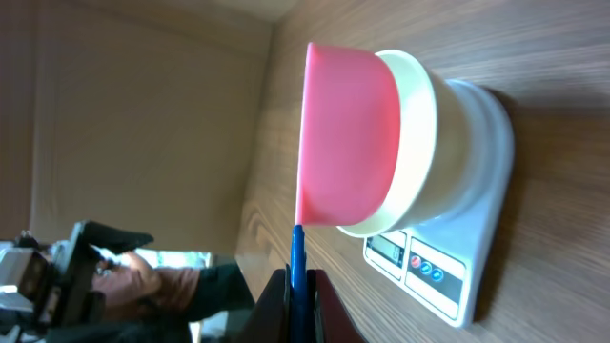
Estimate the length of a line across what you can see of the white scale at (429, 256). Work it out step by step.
Actual size ≈ 19.5 cm
Edges: (411, 294), (505, 113)
Apparent size = √((505 − 411)² + (294 − 113)²) = 204 px
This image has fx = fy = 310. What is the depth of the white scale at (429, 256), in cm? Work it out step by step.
Distance from the camera = focal length × actual size / apparent size = 310 × 19.5 / 204 = 29.6 cm
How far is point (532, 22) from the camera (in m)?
0.26
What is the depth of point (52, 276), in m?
0.33
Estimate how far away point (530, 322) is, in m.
0.23
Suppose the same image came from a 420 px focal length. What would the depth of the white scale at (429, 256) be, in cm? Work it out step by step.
Distance from the camera = focal length × actual size / apparent size = 420 × 19.5 / 204 = 40.1 cm
